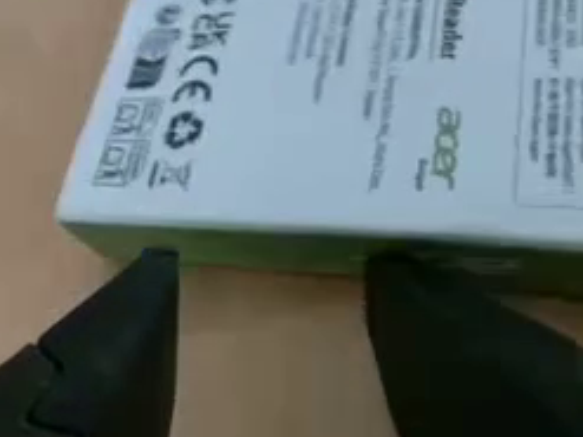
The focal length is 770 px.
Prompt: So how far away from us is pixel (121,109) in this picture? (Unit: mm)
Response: 123 millimeters

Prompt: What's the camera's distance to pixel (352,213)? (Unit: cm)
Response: 10.2 centimeters

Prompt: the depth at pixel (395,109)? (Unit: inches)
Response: 4.2 inches

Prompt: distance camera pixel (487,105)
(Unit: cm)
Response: 10.3 centimeters

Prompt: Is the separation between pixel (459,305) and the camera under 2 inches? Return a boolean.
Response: false

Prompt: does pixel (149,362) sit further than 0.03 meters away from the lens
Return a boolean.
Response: true

